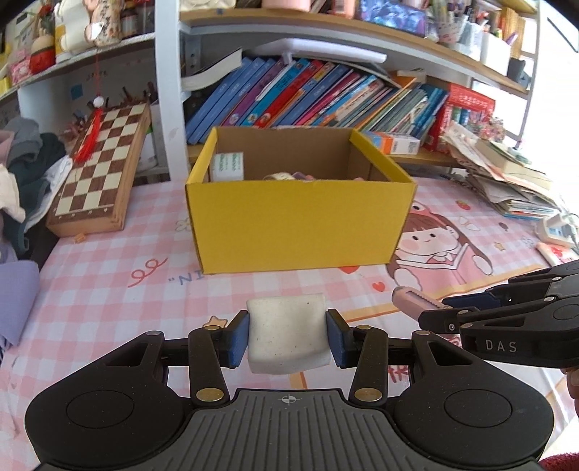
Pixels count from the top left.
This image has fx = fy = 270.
Input: Which object lies further away from the lens, the spot at pixel (93, 74) or the spot at pixel (244, 218)?
Output: The spot at pixel (93, 74).
Input: Which object lies further away from the lens, the spot at pixel (178, 371) or the spot at pixel (184, 86)?
Output: The spot at pixel (184, 86).
Input: Which object lies further away from the lens, the spot at pixel (476, 376) or the spot at pixel (389, 349)?
Output: The spot at pixel (389, 349).
Input: I want to know how far the spot at pixel (137, 155) is from the camera. A rough figure will do.
Output: About 41 cm.
Input: The spot at pixel (184, 86) is how far from the spot at pixel (389, 349)? A rough figure will do.
Output: About 52 cm.
